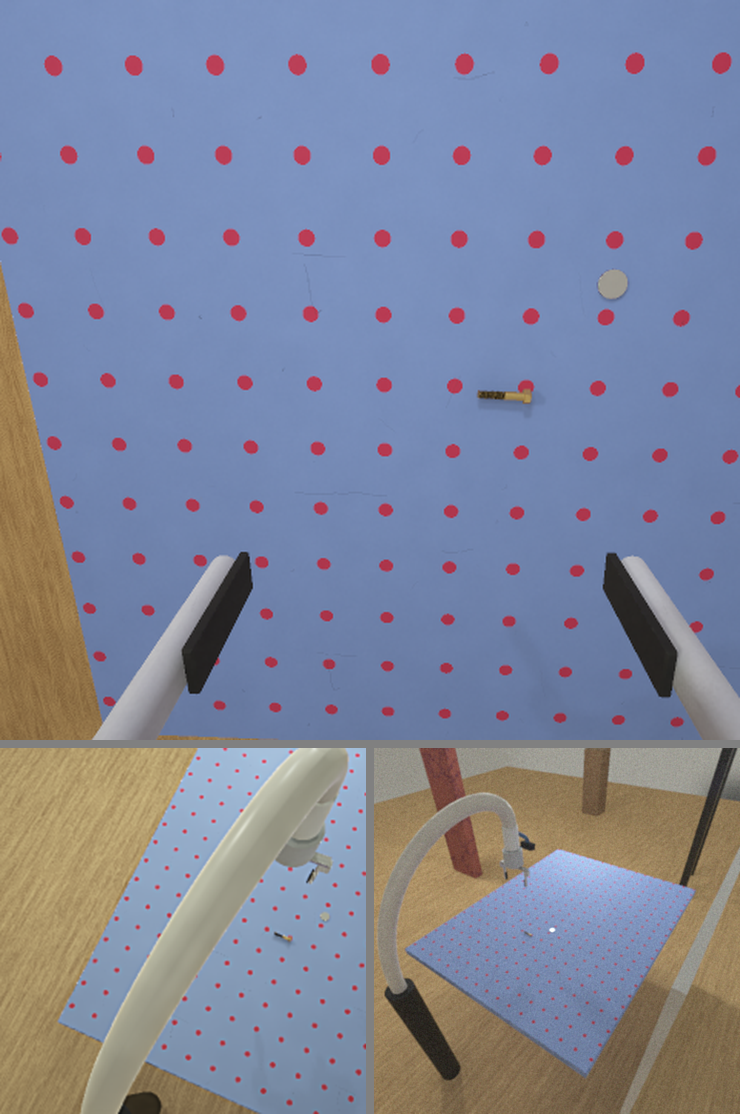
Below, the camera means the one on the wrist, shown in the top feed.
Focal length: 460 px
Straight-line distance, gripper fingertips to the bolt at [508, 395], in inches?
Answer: 8.4 in
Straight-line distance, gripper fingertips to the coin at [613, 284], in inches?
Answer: 9.7 in
